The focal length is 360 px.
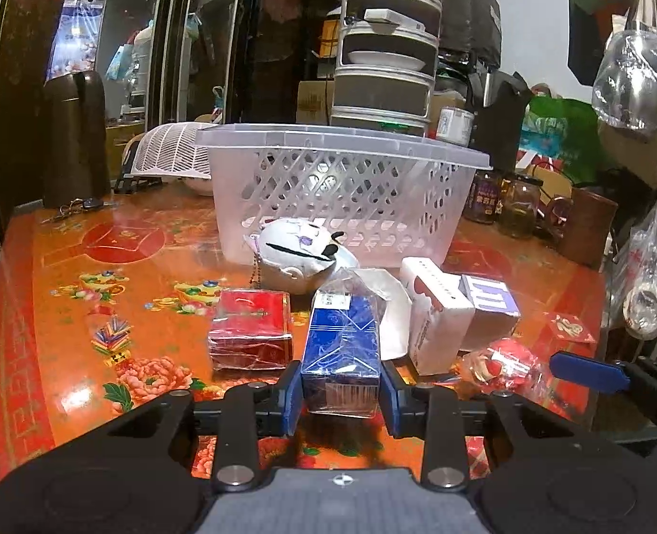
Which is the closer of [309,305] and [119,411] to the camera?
[119,411]

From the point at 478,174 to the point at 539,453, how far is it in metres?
0.580

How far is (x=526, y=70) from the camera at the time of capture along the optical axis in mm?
1133

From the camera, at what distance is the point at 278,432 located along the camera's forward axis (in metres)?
0.098

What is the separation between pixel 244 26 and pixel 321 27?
417 mm

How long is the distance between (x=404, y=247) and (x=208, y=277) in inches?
7.66

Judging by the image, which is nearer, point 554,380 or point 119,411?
point 119,411

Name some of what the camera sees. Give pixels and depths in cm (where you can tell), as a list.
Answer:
- dark thermos (74, 135): 50.1 cm
- clear lattice basket (340, 189)
- purple-and-white box (490, 305): 22.5 cm
- white plush toy (298, 250): 26.6 cm
- white carton (435, 317): 19.6 cm
- red box (250, 329): 20.4 cm

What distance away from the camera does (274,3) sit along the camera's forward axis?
1.180 m

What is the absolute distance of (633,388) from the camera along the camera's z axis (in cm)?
14.3

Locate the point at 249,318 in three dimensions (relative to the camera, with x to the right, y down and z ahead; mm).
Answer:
(-49, 31, 216)

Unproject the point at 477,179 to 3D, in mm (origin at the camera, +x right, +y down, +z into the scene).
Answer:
(253, -152, 560)

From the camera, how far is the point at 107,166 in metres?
0.605

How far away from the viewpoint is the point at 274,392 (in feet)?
0.365

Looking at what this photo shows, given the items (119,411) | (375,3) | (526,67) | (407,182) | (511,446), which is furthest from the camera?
(526,67)

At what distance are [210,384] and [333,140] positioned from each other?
0.207m

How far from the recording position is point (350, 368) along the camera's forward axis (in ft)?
0.453

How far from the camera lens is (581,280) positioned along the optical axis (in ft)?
1.331
